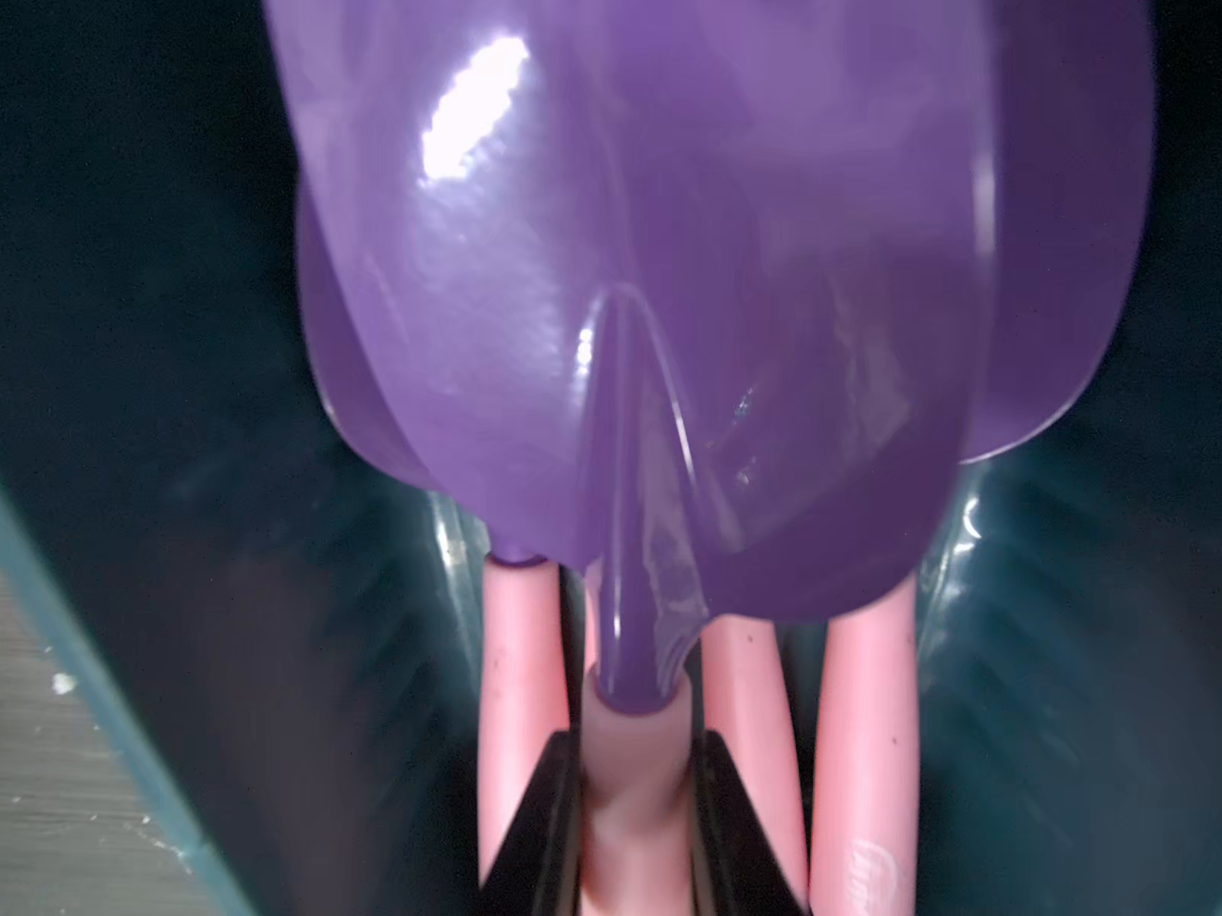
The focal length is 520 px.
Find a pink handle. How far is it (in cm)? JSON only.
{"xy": [864, 821], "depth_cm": 12.0}
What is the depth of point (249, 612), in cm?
8.6
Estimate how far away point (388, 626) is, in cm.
12.2
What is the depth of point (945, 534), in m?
0.13
